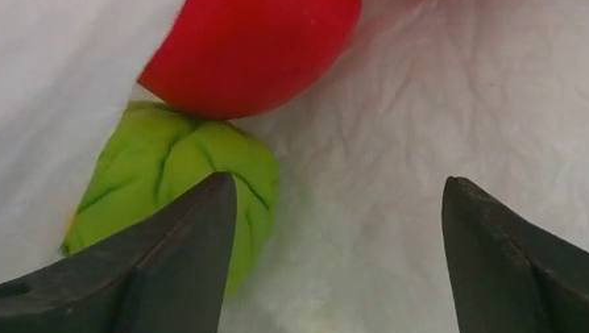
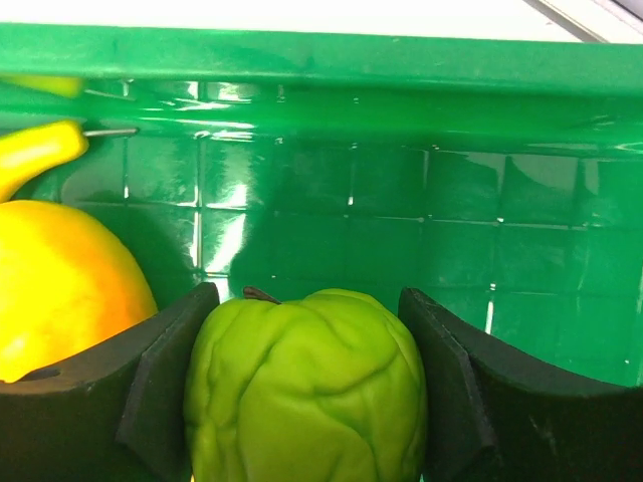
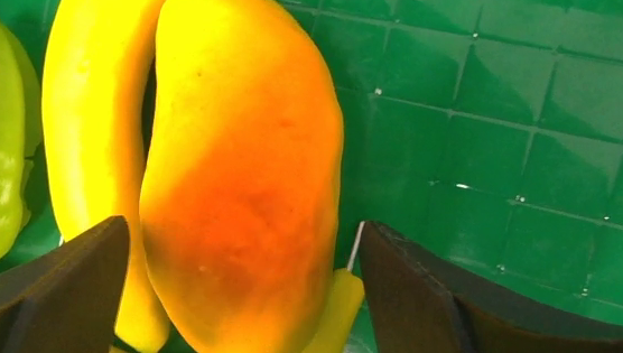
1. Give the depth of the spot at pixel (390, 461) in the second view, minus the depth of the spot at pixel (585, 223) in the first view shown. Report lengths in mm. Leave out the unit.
-78
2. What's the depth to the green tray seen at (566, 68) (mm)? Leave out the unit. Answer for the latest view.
171
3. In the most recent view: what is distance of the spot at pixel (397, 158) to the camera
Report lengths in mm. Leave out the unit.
178
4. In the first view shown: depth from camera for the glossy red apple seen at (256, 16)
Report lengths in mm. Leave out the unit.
160
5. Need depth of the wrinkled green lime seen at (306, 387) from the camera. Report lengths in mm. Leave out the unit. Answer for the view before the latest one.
87
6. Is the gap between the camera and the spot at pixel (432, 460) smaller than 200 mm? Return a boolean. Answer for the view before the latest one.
True
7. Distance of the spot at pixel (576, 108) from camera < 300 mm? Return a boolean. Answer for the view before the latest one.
True
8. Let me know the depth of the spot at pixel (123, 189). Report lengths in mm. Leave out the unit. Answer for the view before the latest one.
160
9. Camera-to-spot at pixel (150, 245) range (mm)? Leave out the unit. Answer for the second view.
163
